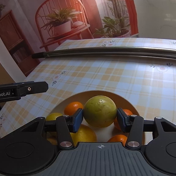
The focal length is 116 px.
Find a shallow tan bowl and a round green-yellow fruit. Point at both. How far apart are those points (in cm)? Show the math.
Shallow tan bowl: at (123, 99), depth ≈ 20.4 cm
Round green-yellow fruit: at (100, 111), depth ≈ 13.3 cm
Offset across the image ≈ 4.3 cm
Depth offset = 20.4 - 13.3 = 7.1 cm
Total distance = sqrt(offset across the image^2 + depth offset^2) = sqrt(4.3^2 + 7.1^2) = 8.3 cm
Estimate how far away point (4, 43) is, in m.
0.681
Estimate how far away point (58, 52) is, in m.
0.464
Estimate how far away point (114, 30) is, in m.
0.998
